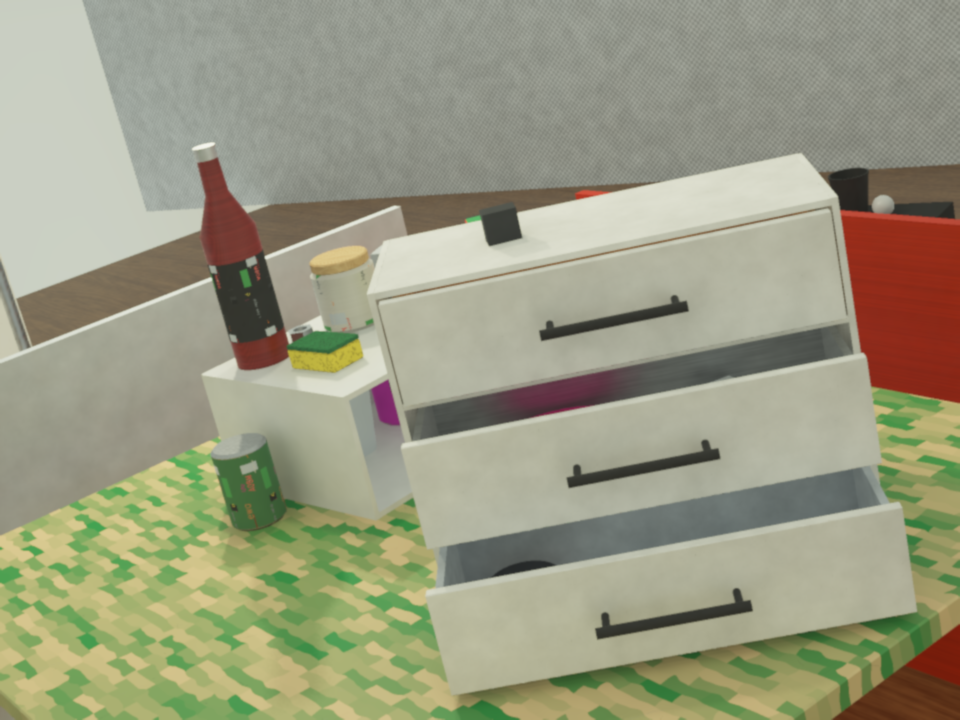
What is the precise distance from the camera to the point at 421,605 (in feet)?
5.431

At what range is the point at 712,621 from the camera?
4.651 ft

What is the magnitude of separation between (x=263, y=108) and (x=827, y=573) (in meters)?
5.741

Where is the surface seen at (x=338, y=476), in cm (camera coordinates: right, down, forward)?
(-18.0, 14.8, 191.2)

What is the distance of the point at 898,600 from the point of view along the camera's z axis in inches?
55.33

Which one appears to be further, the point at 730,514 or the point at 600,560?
the point at 730,514

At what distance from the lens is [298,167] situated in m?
6.849

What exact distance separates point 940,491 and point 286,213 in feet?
17.657

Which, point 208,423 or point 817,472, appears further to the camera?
point 208,423

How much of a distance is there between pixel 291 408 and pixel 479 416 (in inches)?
14.37

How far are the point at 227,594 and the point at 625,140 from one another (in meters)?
4.280

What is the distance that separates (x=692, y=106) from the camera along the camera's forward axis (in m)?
5.605

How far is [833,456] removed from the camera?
56.65 inches

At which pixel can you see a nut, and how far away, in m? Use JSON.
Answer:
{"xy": [299, 332], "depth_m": 2.076}

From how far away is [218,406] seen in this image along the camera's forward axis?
2.050 metres

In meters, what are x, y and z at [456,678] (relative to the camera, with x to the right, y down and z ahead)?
(-0.023, 0.306, 1.445)

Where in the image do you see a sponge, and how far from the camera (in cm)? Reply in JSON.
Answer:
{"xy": [325, 351], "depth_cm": 192.3}

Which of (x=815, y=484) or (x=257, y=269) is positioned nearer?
(x=815, y=484)

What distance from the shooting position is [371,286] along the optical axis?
4.978ft
